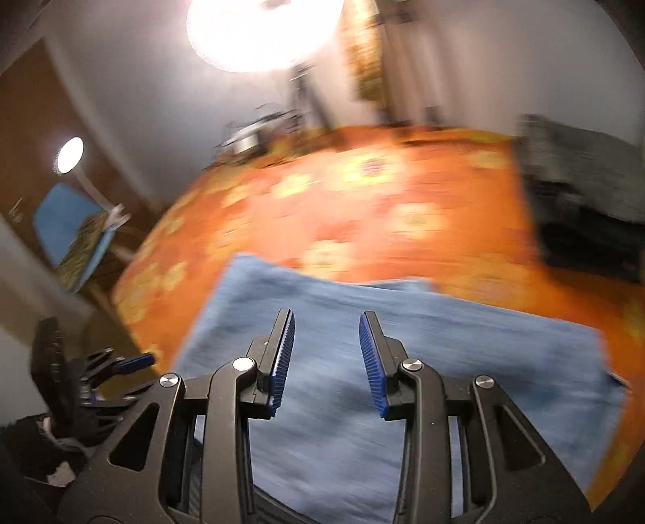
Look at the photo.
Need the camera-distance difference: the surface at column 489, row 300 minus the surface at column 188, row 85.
-318 mm
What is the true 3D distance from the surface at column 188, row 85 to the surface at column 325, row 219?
653 mm
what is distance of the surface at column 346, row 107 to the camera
490 mm
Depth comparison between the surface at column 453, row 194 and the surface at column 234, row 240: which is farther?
the surface at column 234, row 240
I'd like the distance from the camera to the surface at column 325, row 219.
374 mm
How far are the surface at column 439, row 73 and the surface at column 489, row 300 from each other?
422 mm
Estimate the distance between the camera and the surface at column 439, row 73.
340 mm
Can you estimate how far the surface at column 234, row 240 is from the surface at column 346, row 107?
382 mm
